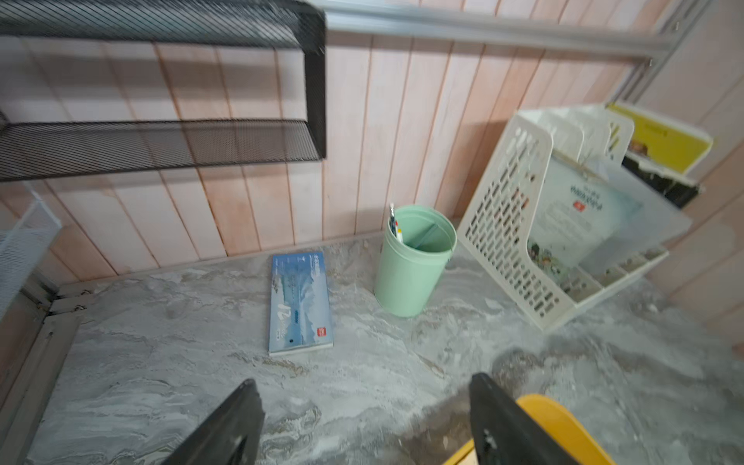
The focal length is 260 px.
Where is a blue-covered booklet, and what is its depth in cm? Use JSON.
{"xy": [300, 328], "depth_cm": 40.9}
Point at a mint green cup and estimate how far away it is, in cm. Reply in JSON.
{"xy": [409, 272], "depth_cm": 38.5}
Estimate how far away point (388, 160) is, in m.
0.51
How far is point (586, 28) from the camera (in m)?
0.43
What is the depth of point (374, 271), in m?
0.52
